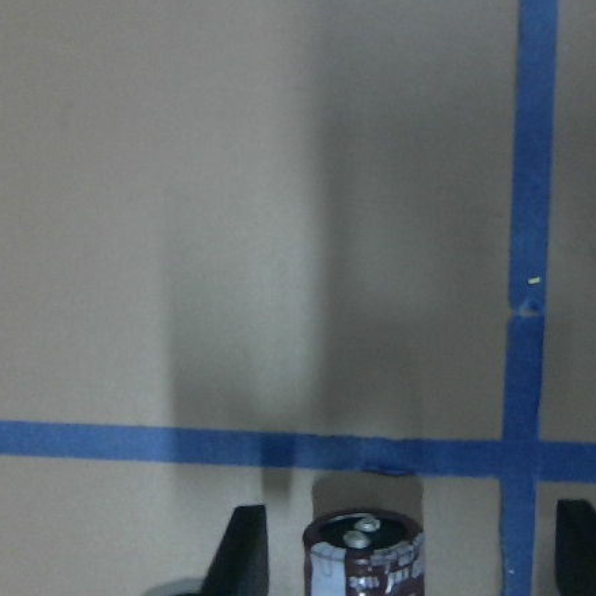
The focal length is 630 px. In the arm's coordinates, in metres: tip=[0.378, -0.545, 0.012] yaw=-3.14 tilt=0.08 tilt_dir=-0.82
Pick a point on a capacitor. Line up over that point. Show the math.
Capacitor: at (363, 569)
Where the gripper would land: (407, 530)
Error right in the image ≈ -0.010 m
Error up in the image ≈ -0.003 m
Image right, in the arm's axes = (cos(yaw), sin(yaw)) = (cos(-3.14), sin(-3.14)) = (-1.000, -0.002)
Image up, in the arm's axes = (-sin(yaw), cos(yaw)) = (0.002, -1.000)
Move = error right × image right + error up × image up = -0.010 × (-1.000, -0.002) + (-0.003) × (0.002, -1.000) = (0.010, 0.003) m
Target = tip + move = (0.378, -0.545) + (0.010, 0.003) = (0.388, -0.542) m
Distance to move = √(0.010² + 0.003²) = 0.010 m
Lined up before moving (within 0.02 m)? 0.010 < 0.02, so yes
